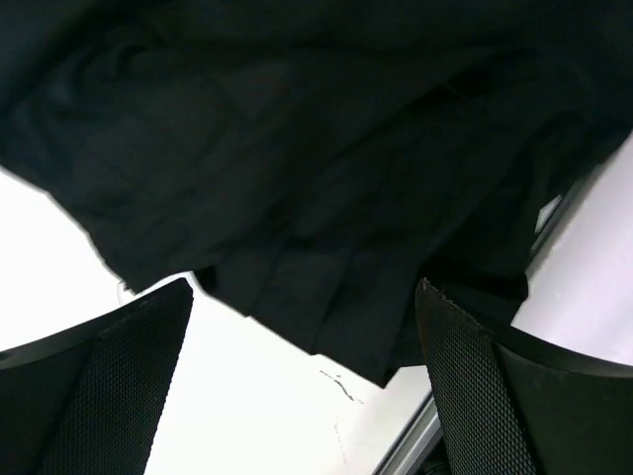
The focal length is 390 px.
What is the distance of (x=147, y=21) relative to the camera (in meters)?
0.23

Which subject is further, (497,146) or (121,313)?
(497,146)

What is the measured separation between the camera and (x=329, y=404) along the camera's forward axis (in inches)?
13.33

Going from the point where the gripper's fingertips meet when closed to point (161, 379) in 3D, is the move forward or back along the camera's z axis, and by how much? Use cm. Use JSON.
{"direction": "back", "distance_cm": 2.9}

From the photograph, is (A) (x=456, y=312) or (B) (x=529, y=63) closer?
(A) (x=456, y=312)

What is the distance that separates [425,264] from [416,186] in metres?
0.05

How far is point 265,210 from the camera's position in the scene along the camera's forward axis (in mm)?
250

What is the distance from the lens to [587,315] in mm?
281

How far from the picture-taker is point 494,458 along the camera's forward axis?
82 mm

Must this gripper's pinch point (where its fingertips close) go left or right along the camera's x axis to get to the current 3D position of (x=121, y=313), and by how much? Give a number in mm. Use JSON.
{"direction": "left", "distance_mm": 48}

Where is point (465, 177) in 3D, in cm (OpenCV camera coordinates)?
(9.2, -3.9, 23.9)

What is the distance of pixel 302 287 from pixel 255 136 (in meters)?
0.10

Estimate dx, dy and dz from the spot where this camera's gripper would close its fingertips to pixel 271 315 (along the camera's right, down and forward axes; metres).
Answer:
(-0.025, 0.035, 0.122)

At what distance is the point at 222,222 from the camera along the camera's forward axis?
0.836 feet

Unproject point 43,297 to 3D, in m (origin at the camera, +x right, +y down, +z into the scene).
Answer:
(-0.240, 0.049, 0.337)

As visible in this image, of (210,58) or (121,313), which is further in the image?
(210,58)

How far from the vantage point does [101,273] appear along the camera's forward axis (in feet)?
1.05

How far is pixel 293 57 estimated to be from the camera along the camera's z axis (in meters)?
0.22

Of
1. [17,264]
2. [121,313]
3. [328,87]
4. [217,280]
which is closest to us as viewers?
[121,313]

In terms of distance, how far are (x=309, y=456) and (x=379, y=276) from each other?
0.699 ft

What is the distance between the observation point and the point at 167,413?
1.192 feet

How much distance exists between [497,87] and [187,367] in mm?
322

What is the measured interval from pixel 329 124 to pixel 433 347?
14.9cm

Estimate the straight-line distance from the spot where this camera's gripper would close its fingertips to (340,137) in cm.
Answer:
11.4

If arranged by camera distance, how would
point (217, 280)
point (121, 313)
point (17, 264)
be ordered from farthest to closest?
point (17, 264)
point (217, 280)
point (121, 313)

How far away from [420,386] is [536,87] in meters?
0.23

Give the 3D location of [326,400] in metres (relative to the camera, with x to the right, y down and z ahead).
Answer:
(0.009, 0.138, 0.337)
